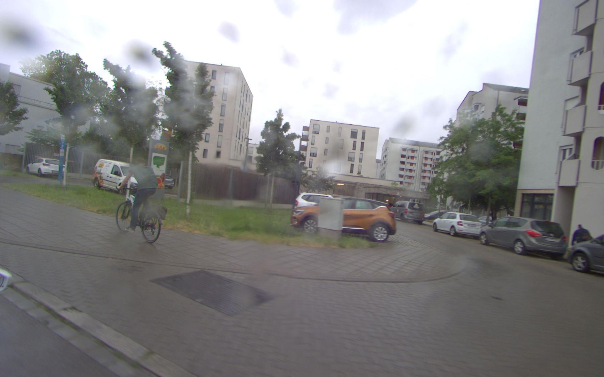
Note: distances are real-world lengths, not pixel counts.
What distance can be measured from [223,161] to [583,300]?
5624 centimetres

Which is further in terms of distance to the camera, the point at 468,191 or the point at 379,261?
the point at 468,191

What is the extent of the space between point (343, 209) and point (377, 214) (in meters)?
2.34

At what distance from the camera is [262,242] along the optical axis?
8.10 metres

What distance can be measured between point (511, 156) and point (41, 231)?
2559 centimetres

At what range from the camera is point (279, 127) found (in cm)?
1872

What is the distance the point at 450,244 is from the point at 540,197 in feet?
39.3

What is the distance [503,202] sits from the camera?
2750cm

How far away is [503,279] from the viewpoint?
7.25 m

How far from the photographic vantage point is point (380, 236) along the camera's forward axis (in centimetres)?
1167

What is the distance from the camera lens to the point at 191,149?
1020 cm

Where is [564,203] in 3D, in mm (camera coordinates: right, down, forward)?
(13978, 336, 16589)

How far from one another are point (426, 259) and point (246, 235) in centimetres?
507

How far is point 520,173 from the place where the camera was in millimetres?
21083

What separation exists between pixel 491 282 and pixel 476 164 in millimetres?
21487

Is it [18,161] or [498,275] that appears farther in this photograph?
[18,161]

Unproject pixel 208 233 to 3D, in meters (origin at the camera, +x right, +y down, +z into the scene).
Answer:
(-2.52, 0.93, 8.21)

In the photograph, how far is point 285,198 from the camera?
27.0 m

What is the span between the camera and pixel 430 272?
7.09 meters

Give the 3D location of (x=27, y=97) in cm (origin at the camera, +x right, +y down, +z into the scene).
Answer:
(-2750, -953, 3097)

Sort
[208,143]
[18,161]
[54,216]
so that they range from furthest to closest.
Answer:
[208,143], [18,161], [54,216]

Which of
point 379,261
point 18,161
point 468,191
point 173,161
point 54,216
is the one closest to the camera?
point 379,261

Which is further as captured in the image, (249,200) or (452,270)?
(249,200)
